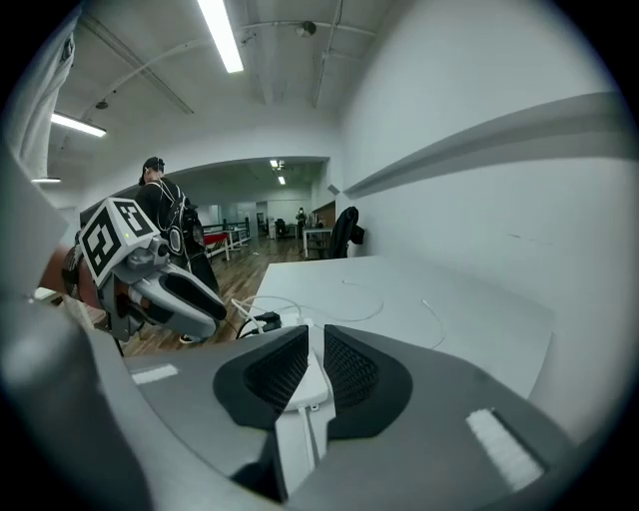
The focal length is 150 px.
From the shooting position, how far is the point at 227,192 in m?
4.861

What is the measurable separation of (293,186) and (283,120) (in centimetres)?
303.3

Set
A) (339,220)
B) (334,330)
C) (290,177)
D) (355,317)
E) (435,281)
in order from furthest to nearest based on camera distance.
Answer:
(290,177)
(339,220)
(435,281)
(355,317)
(334,330)

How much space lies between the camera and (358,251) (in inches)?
95.14

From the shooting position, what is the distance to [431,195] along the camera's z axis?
921mm

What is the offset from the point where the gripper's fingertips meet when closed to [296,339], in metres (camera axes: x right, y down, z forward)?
(-0.007, 0.002, -0.020)

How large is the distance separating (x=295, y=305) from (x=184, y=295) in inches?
13.22

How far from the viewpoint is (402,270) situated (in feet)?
2.430

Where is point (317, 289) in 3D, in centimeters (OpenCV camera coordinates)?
(-0.7, 14.8, 58.5)

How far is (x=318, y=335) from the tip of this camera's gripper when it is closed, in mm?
276

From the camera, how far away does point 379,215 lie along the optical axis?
1723 mm

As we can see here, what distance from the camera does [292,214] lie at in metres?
5.463

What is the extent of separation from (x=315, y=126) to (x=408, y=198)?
2493mm

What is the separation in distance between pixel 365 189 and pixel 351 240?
79.1 centimetres

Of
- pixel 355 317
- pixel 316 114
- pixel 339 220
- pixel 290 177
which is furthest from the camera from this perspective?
pixel 290 177

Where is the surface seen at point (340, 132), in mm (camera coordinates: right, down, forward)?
(429, -2346, 2431)

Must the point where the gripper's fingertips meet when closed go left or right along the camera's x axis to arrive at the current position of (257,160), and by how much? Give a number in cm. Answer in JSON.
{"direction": "left", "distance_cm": 119.1}

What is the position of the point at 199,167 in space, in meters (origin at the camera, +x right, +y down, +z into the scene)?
(-2.392, -1.716, 2.275)

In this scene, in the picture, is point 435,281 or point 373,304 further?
point 435,281

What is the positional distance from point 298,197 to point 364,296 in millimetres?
5469

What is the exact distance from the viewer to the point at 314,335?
13.32 inches

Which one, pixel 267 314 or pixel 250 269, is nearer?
pixel 267 314

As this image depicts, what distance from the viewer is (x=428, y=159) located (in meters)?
0.862

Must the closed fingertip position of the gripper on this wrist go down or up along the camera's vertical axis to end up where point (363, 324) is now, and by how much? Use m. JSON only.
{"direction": "down", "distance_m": 0.140}

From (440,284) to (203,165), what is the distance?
12.338ft

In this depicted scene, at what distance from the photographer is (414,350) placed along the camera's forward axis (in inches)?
2.43

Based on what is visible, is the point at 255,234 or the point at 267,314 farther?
the point at 255,234
